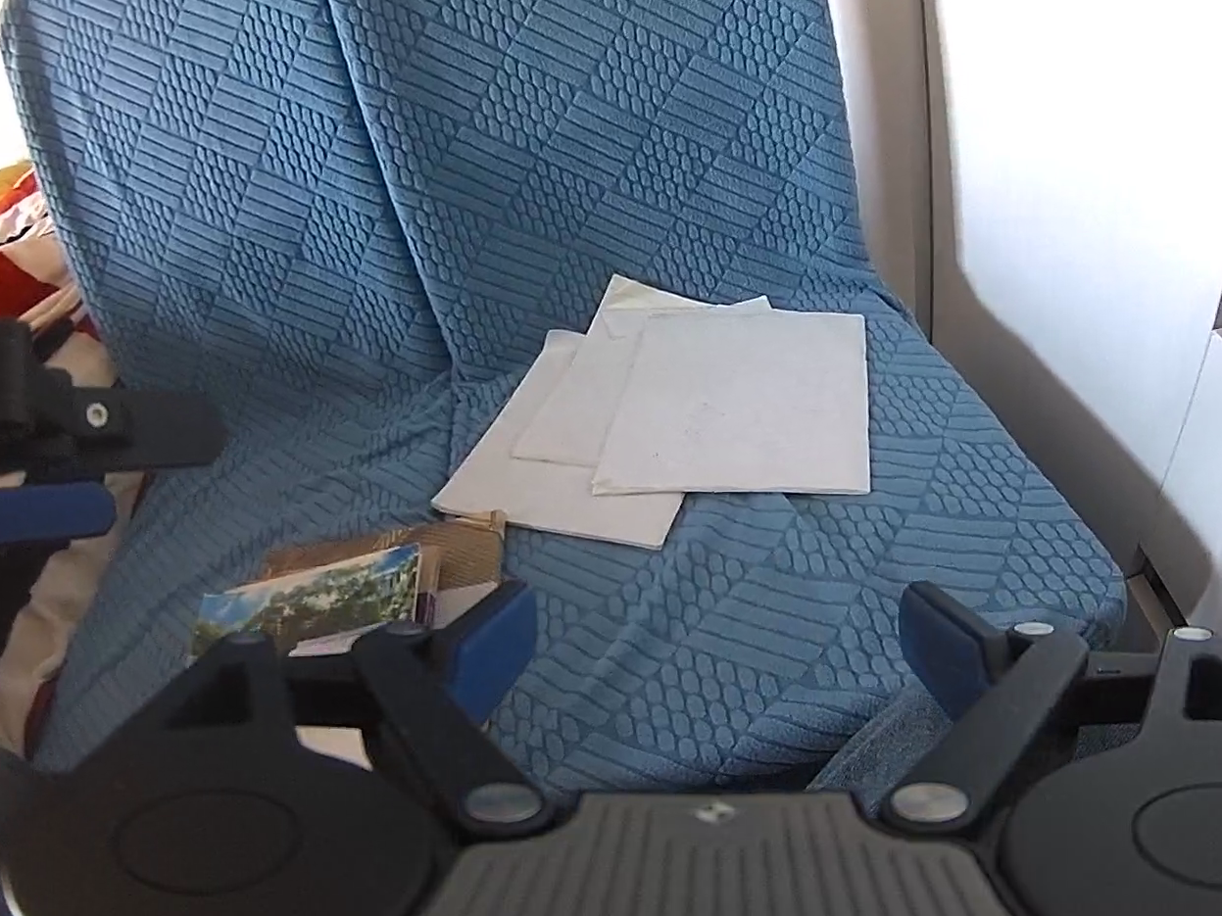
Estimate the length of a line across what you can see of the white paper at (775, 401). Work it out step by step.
Real span ≈ 16.1 cm
Endpoints: (619, 404), (867, 400)
Apparent span = √((867 − 619)² + (404 − 400)²) = 248 px
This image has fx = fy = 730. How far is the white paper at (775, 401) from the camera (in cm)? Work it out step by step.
Depth = focal length × real span ÷ apparent span = 730 × 16.1 ÷ 248 = 47.4 cm
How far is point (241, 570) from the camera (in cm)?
41.4
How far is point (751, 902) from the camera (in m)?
0.045
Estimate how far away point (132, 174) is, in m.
0.395
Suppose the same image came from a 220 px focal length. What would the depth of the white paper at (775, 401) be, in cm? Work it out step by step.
Depth = focal length × real span ÷ apparent span = 220 × 16.1 ÷ 248 = 14.3 cm
